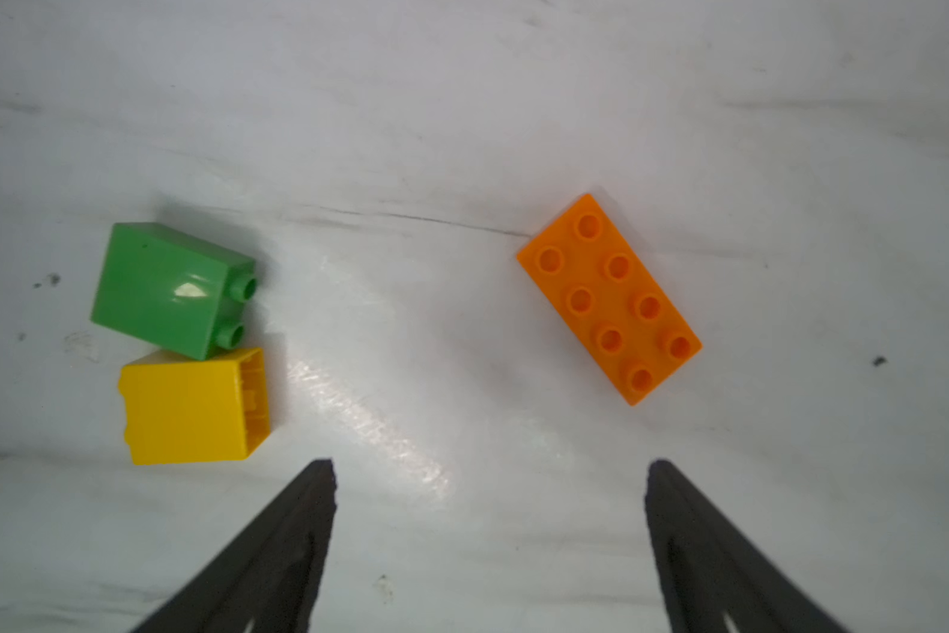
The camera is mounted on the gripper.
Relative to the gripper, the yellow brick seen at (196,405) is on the left.
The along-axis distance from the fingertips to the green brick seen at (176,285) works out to 4.9 centimetres.
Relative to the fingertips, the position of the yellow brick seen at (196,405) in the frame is higher.
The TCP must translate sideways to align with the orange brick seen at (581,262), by 3.0 centimetres to the right.
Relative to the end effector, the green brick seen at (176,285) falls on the left.
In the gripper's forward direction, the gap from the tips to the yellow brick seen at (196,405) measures 3.5 centimetres.
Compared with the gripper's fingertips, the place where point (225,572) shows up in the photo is lower.
